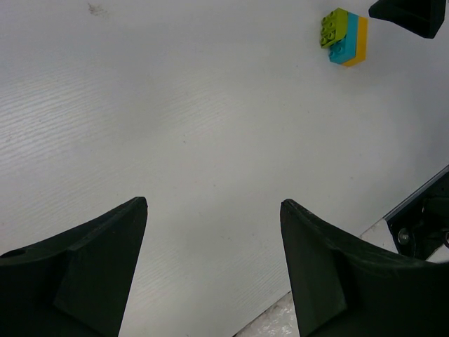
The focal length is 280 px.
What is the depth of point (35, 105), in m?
0.29
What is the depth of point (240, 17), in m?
0.37
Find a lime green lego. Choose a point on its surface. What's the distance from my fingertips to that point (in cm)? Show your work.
Where the fingertips would meet: pixel (211, 204), depth ≈ 14.9 cm
Lime green lego: pixel (334, 24), depth ≈ 39.1 cm
Forward = object depth - fingertip depth = 39.1 - 14.9 = 24.2 cm
Right of the fingertips ≈ 16.7 cm
Down from the fingertips ≈ -23.1 cm
Straight-line distance = sqrt(forward^2 + right^2 + down^2) = sqrt(24.2^2 + 16.7^2 + (-23.1)^2) = 37.4 cm
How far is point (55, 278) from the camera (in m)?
0.07
